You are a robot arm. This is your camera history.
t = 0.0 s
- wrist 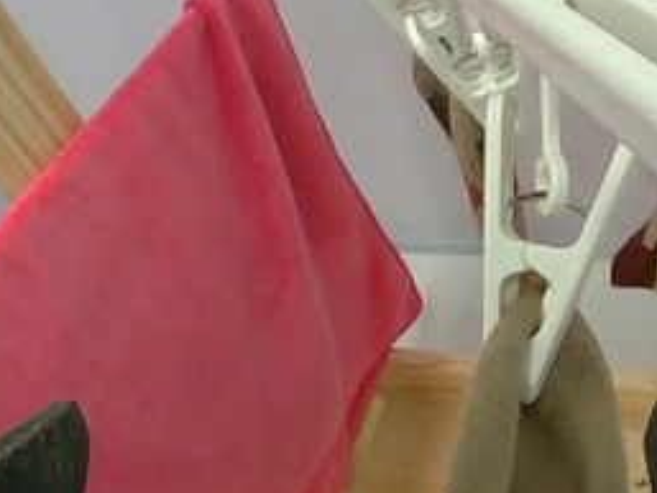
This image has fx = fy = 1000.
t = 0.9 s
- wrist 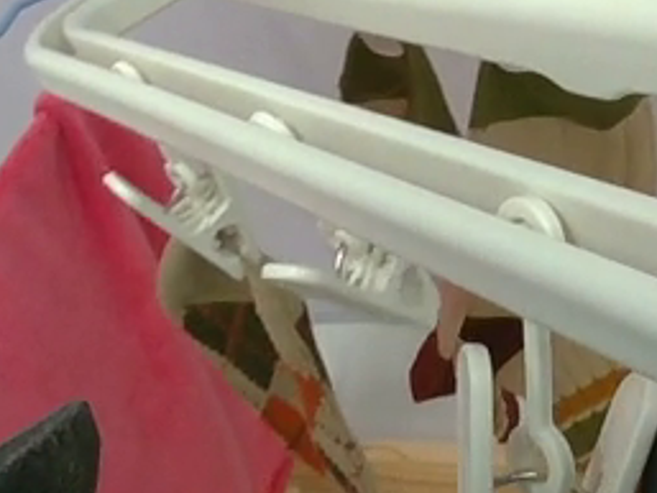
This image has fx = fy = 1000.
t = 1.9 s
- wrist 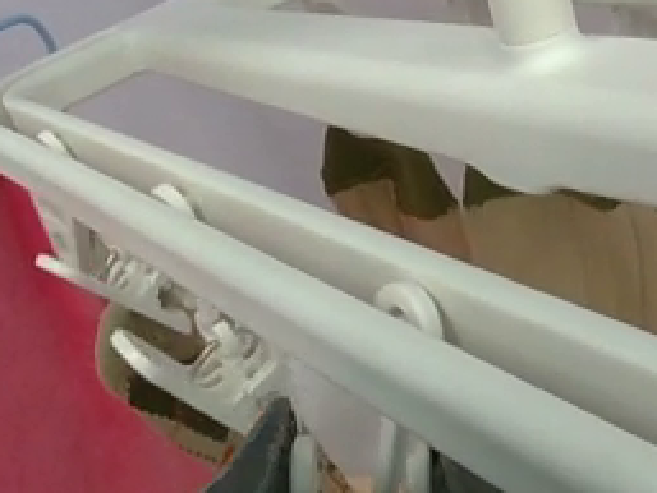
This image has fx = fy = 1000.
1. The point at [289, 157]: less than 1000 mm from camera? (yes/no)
yes
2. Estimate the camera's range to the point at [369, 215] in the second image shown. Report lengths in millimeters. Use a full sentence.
The photo places the point at [369, 215] in the second image shown at a depth of 154 mm.
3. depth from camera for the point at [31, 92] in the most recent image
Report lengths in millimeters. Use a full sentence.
The point at [31, 92] in the most recent image is at a depth of 252 mm.
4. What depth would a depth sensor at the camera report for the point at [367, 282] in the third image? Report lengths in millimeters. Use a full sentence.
The point at [367, 282] in the third image sits 151 mm from the camera.
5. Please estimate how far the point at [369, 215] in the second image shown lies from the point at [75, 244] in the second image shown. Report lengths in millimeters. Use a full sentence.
The Euclidean distance from the point at [369, 215] in the second image shown to the point at [75, 244] in the second image shown measures 311 mm.
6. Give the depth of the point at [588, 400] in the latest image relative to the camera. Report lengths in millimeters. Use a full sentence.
The range from the camera to the point at [588, 400] in the latest image is 119 mm.
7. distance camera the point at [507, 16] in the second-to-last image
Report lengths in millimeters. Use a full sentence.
The point at [507, 16] in the second-to-last image has a depth from the camera of 176 mm.
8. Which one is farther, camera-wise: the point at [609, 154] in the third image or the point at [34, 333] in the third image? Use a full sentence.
Of the point at [609, 154] in the third image and the point at [34, 333] in the third image, the one farther from the camera is the point at [34, 333] in the third image.
